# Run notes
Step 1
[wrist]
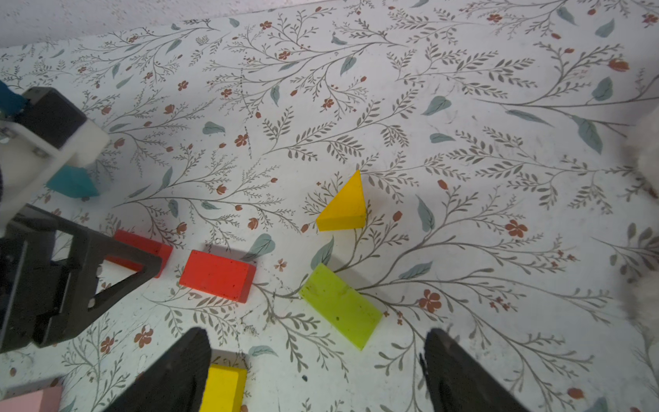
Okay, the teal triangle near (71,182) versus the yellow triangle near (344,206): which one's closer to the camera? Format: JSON {"answer": "yellow triangle"}
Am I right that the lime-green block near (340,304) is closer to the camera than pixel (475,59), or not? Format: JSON {"answer": true}
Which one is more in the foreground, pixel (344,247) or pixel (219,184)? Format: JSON {"answer": "pixel (344,247)"}
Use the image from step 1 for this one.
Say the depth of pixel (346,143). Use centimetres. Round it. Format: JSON {"answer_cm": 28}
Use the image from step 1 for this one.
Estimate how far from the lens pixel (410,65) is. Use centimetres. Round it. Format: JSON {"answer_cm": 31}
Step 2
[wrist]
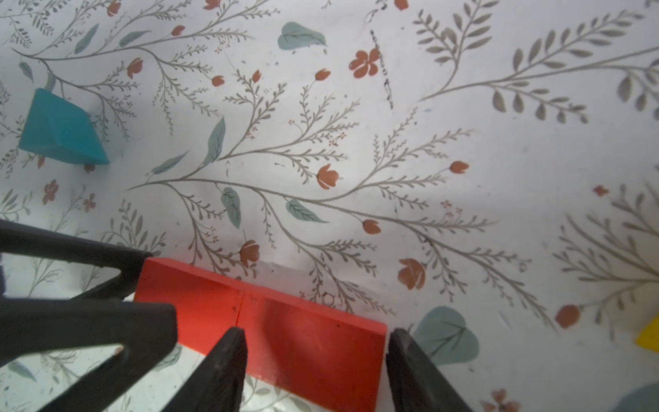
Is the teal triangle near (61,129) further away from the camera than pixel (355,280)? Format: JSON {"answer": true}
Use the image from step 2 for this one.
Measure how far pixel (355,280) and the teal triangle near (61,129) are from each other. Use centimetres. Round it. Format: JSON {"answer_cm": 20}
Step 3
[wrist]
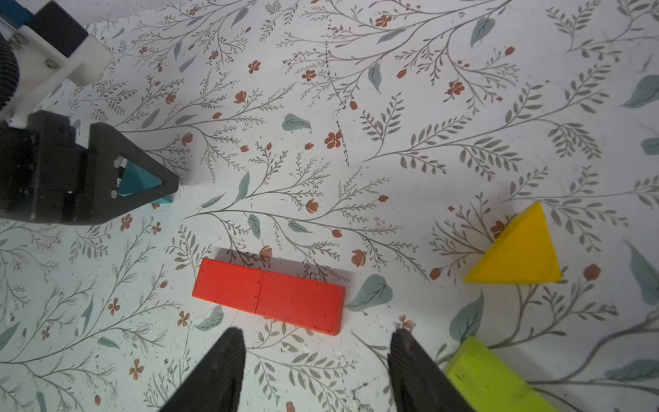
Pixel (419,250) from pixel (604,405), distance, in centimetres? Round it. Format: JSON {"answer_cm": 11}
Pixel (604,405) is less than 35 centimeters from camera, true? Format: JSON {"answer": true}
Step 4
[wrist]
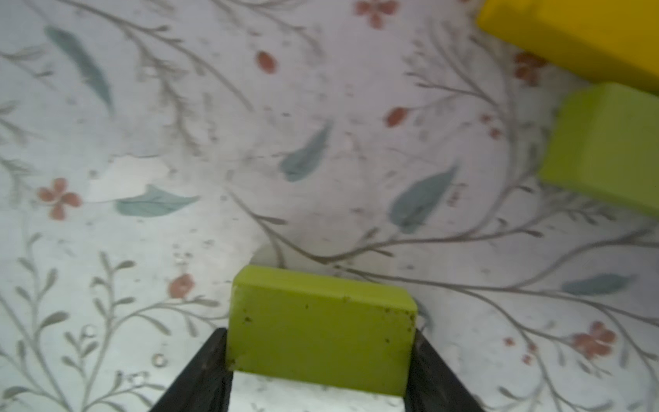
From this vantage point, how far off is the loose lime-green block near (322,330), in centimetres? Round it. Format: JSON {"answer_cm": 9}
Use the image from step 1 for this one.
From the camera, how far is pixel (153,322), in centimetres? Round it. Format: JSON {"answer_cm": 23}
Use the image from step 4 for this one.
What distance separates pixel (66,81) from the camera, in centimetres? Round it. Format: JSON {"answer_cm": 9}
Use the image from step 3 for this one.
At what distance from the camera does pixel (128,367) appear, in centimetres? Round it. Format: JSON {"answer_cm": 22}
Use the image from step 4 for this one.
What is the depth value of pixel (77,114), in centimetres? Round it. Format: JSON {"answer_cm": 9}
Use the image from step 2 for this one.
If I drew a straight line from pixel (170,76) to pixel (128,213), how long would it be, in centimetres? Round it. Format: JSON {"answer_cm": 9}
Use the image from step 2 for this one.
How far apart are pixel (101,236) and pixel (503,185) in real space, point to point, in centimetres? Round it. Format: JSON {"answer_cm": 23}
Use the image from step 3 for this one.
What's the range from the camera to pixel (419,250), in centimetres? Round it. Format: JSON {"answer_cm": 19}
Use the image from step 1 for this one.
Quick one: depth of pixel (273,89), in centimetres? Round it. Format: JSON {"answer_cm": 32}
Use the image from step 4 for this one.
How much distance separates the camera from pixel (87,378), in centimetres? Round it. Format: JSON {"answer_cm": 10}
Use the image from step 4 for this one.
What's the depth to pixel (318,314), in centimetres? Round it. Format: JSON {"answer_cm": 9}
